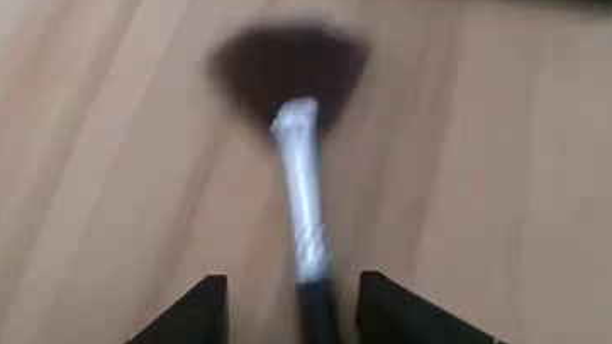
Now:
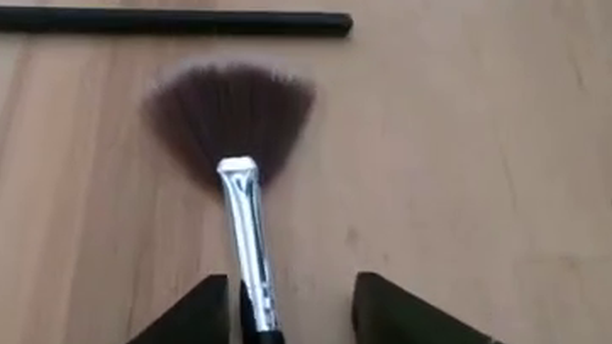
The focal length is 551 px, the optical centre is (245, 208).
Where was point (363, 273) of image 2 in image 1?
on the gripper
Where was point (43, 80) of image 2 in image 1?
[296, 5]
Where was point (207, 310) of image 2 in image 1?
on the gripper
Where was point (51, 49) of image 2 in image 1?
out of view
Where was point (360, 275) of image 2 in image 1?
on the gripper
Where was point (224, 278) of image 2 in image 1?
on the gripper
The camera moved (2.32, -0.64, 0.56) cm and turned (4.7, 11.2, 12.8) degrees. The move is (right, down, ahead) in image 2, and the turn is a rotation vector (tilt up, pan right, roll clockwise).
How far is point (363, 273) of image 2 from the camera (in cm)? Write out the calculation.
In image 1: it moves with the camera, so can't triangulate
Depth by eye ≈ 10.3 cm
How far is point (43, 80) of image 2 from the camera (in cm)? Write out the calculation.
In image 1: (296, 5)
Lens distortion: small
Without the rotation = (296, 5) rotated by (-4.7, -11.2, -12.8) degrees = (148, 59)
Shift in x = 148 - 43 = 105 px
Pixels from centre = 148 - 245 = -97 px
Depth = (focal length · move right - pixels from centre · move ahead) / shift = (551 · 2.32 - (-97) · 0.56) / 105 = (1278.32 - (-54.32)) / 105 = 1332.64 / 105 = 12.7 cm
